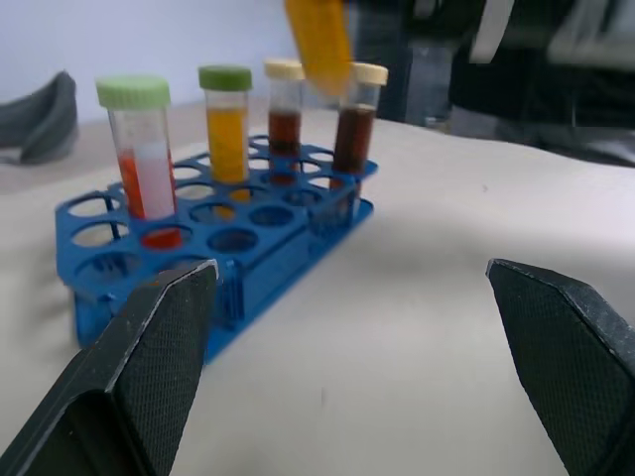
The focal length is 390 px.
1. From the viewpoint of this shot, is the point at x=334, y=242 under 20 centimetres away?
no
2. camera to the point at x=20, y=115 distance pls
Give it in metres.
0.442 metres
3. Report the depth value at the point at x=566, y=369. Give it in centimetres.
7.0 centimetres
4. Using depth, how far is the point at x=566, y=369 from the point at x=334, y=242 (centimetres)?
23.1 centimetres
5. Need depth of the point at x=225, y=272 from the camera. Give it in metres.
0.192 metres
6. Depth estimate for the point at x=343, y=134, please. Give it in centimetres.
30.2 centimetres
